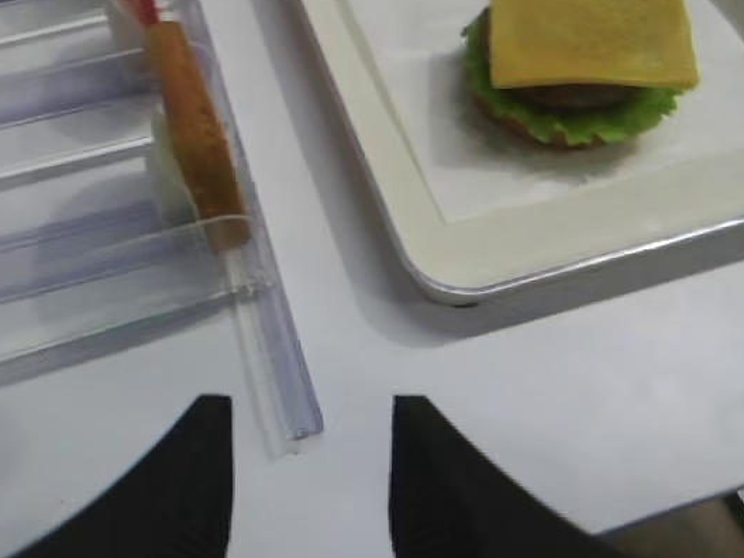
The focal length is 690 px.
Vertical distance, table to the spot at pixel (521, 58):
4.8 centimeters.
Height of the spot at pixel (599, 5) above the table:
4.8 centimeters.
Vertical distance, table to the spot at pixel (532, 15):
4.8 centimeters.
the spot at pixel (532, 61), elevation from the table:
4.8 centimeters.
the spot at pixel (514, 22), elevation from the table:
4.8 centimeters.
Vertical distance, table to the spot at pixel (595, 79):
4.7 centimeters.
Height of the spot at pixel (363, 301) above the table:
0.0 centimeters.
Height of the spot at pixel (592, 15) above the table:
4.9 centimeters.
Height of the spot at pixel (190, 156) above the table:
8.5 centimeters.
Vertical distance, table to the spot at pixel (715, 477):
0.0 centimeters.
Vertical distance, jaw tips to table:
16.3 centimeters.
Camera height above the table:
28.1 centimeters.
